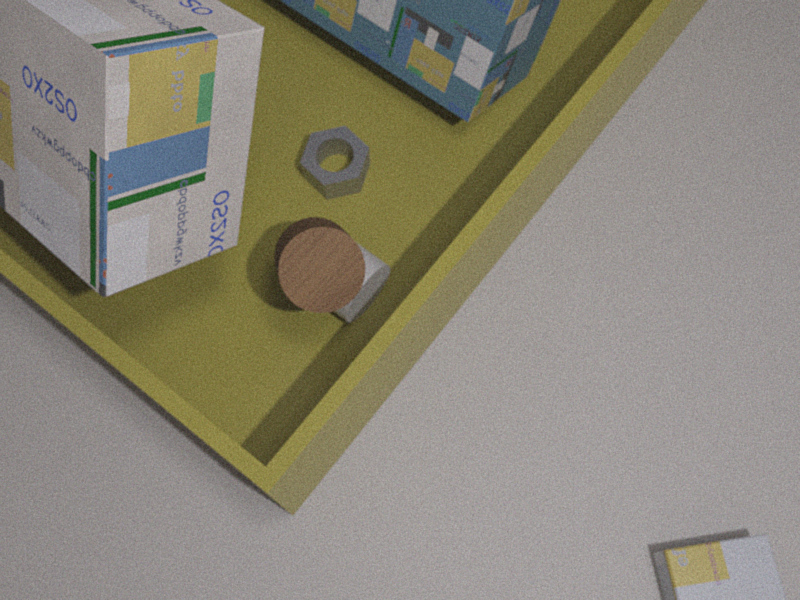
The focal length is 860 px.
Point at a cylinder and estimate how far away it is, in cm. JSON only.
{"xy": [319, 265], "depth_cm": 37.0}
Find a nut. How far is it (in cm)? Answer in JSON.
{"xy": [330, 147], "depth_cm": 46.3}
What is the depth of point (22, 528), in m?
0.41
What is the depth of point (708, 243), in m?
0.45
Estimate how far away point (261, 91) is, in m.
0.49
